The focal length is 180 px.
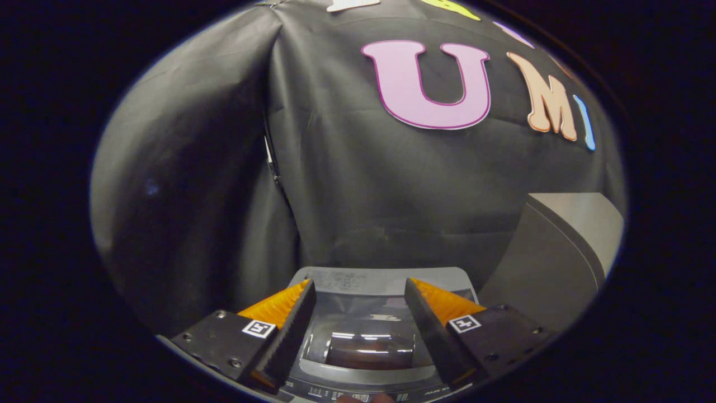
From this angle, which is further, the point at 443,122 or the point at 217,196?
the point at 443,122

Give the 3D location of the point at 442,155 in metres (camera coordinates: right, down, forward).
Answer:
(0.171, -0.130, 0.353)

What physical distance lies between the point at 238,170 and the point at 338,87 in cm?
29.1

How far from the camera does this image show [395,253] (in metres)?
0.48

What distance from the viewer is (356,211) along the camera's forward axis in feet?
1.44

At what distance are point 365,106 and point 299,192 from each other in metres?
0.27

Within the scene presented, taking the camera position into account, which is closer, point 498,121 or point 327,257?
point 498,121

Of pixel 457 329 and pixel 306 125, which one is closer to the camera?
pixel 457 329

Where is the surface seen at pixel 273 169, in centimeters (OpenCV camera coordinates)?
(-22.0, -11.2, 40.5)

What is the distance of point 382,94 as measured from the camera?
1.004 ft

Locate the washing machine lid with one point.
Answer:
[363, 336]

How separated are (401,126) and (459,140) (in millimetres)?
129

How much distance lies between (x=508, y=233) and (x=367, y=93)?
0.52 metres

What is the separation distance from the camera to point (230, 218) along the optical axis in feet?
0.99

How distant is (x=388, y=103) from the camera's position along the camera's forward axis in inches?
12.41

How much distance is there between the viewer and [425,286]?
0.406ft

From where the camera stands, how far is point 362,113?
0.33 meters

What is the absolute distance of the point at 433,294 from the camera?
0.366 feet
